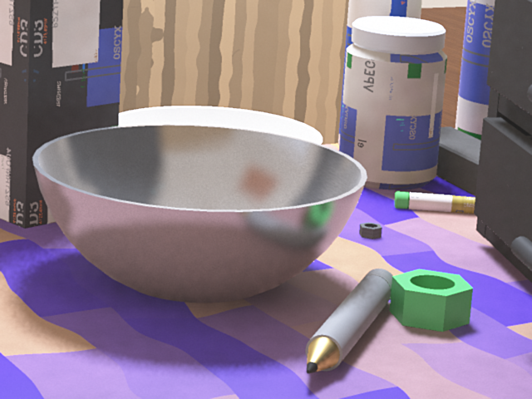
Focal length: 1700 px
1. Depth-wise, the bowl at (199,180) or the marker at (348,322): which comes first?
marker
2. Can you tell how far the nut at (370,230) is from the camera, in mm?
1054
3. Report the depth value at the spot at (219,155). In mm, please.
1029
